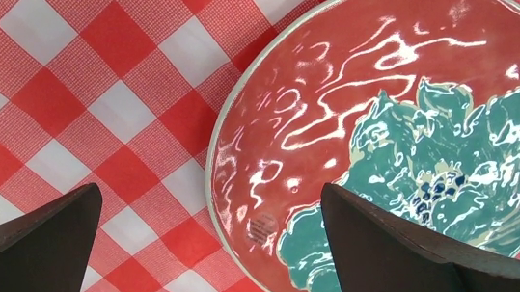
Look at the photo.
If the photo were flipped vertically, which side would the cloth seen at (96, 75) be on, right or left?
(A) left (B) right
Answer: (A)
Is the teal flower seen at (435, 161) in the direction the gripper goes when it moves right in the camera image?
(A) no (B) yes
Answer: (B)
